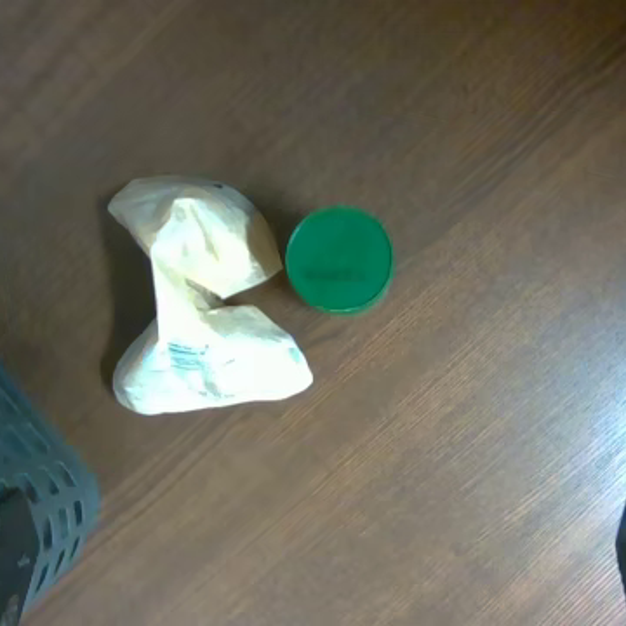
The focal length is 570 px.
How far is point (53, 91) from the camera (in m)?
0.459
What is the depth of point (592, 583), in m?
0.405
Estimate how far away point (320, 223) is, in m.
0.348
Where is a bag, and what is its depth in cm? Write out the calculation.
Pixel: (202, 303)
Endpoints: (190, 179), (215, 408)
Apparent span = √((215 − 190)² + (408 − 179)²) = 230 px
Real span ≈ 16.0 cm
Depth = focal length × real span ÷ apparent span = 570 × 16.0 ÷ 230 = 39.7 cm
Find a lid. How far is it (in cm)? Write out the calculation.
Pixel: (338, 259)
Endpoints: (284, 259), (393, 259)
Apparent span = 393 − 284 = 109 px
Real span ≈ 6.7 cm
Depth = focal length × real span ÷ apparent span = 570 × 6.7 ÷ 109 = 35.0 cm
